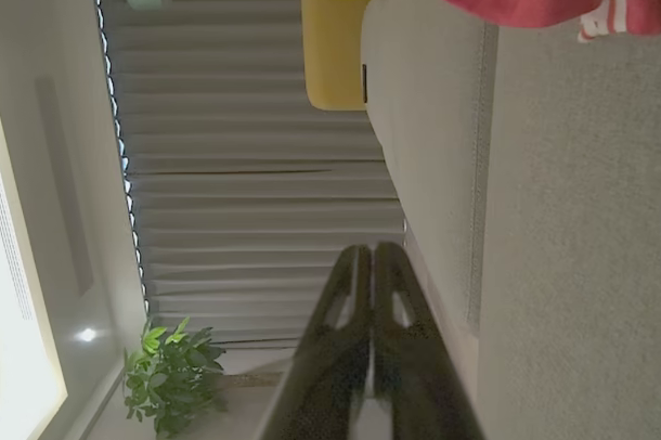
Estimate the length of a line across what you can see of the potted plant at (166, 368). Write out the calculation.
Actual span ≈ 64.8 cm
Endpoints: (142, 339), (202, 413)
Span in the image = √((202 - 142)² + (413 - 339)²) = 95 px
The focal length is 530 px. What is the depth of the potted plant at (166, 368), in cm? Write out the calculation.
Depth = focal length × actual span / span in the image = 530 × 64.8 / 95 = 361.5 cm
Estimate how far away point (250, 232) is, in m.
4.09
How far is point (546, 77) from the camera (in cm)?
28.4
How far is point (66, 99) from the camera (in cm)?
354.0
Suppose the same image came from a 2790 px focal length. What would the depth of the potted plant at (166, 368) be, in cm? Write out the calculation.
Depth = focal length × actual span / span in the image = 2790 × 64.8 / 95 = 1903.1 cm
